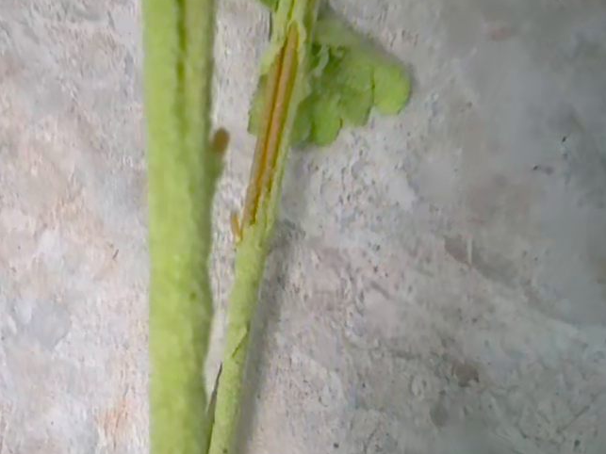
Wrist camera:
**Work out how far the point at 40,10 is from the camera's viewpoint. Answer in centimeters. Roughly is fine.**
roughly 23cm

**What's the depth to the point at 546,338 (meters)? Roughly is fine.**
roughly 0.20m

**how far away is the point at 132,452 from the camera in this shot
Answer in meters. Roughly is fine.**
roughly 0.18m

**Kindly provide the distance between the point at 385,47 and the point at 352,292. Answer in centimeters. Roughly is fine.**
roughly 8cm

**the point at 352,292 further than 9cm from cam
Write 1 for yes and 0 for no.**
1

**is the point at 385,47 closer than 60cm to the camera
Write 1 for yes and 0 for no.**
1

